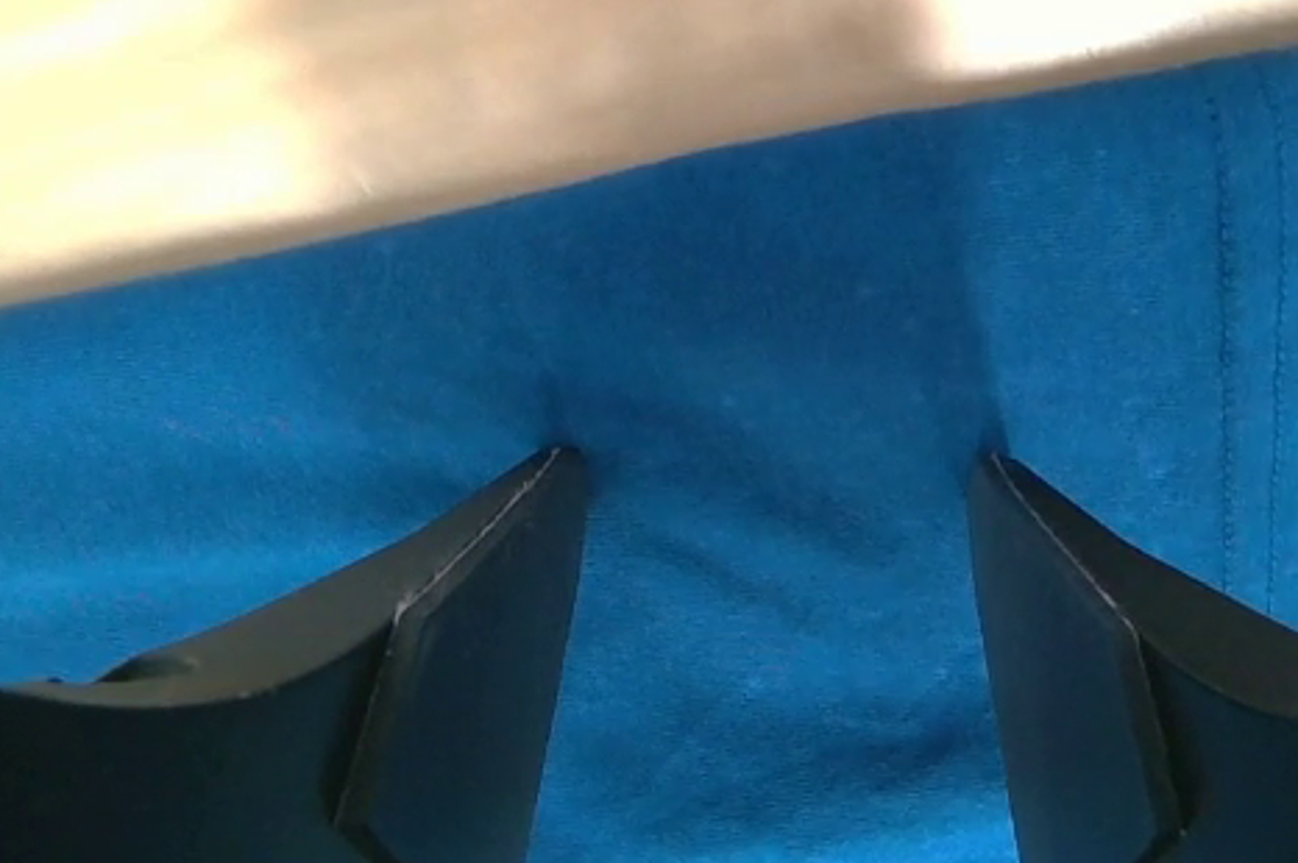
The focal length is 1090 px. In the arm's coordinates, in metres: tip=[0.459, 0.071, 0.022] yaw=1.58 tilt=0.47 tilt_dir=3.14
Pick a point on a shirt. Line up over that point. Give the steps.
Shirt: at (786, 296)
Spot straight below the gripper: (769, 478)
Gap right in the picture ≈ 0.002 m
Gap up in the picture ≈ 0.027 m
Picture right, in the arm's axes = (cos(yaw), sin(yaw)) = (cos(1.58), sin(1.58)) = (-0.009, 1.000)
Picture up, in the arm's axes = (-sin(yaw), cos(yaw)) = (-1.000, -0.009)
Move = gap right * picture right + gap up * picture up = 0.002 * (-0.009, 1.000) + 0.027 * (-1.000, -0.009) = (-0.027, 0.002) m
Target = tip + move = (0.459, 0.071) + (-0.027, 0.002) = (0.432, 0.073) m
Length of the move = sqrt((-0.027)^2 + 0.002^2) = 0.027 m
Lined up already (within 0.02 m)? 0.027 >= 0.02, so no
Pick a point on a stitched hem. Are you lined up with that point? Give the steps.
Stitched hem: at (1260, 321)
Spot straight below the gripper: (769, 478)
Gap right in the picture ≈ 0.063 m
Gap up in the picture ≈ 0.023 m
Picture right, in the arm's axes = (cos(yaw), sin(yaw)) = (cos(1.58), sin(1.58)) = (-0.009, 1.000)
Picture up, in the arm's axes = (-sin(yaw), cos(yaw)) = (-1.000, -0.009)
Move = gap right * picture right + gap up * picture up = 0.063 * (-0.009, 1.000) + 0.023 * (-1.000, -0.009) = (-0.024, 0.063) m
Target = tip + move = (0.459, 0.071) + (-0.024, 0.063) = (0.435, 0.134) m
Length of the move = sqrt((-0.024)^2 + 0.063^2) = 0.067 m
Lined up (within 0.02 m)? 0.067 >= 0.02, so no
